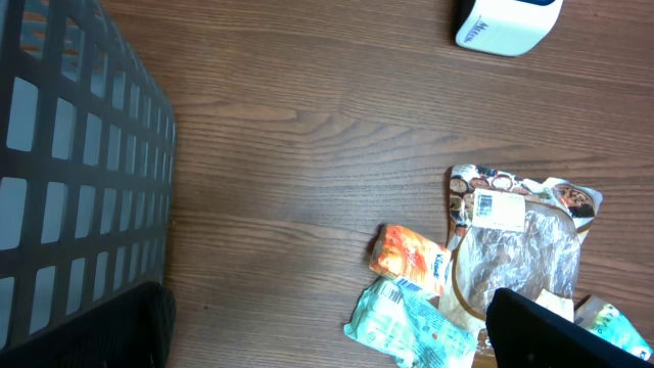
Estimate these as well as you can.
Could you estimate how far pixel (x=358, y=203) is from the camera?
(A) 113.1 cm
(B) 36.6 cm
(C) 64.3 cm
B
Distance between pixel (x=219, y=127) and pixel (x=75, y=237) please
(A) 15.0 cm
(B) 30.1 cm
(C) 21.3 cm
C
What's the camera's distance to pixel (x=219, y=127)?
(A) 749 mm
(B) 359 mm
B
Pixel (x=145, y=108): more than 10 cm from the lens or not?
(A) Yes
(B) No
A
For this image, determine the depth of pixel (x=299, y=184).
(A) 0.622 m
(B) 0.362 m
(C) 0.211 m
B
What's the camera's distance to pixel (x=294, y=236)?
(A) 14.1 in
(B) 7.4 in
A
